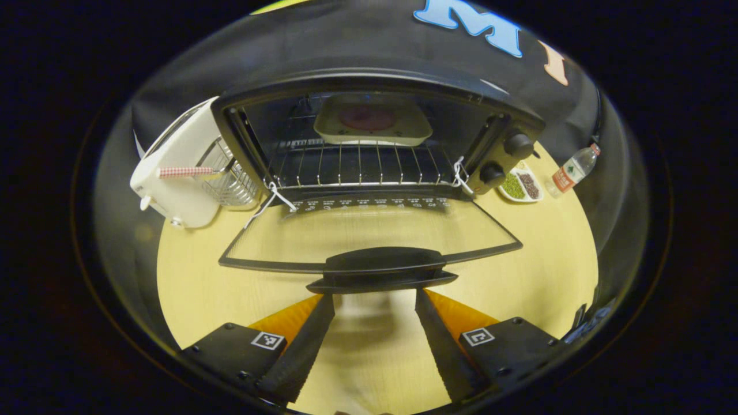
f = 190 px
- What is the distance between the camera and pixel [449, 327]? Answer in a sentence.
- In this image, the depth of pixel [449, 327] is roughly 7.4 centimetres.
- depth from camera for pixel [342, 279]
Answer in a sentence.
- The z-distance from the camera to pixel [342, 279] is 11.5 centimetres.
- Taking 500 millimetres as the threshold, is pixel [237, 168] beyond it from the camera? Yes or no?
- no
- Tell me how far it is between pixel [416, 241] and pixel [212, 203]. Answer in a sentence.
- The actual distance between pixel [416, 241] and pixel [212, 203] is close to 33.9 centimetres.
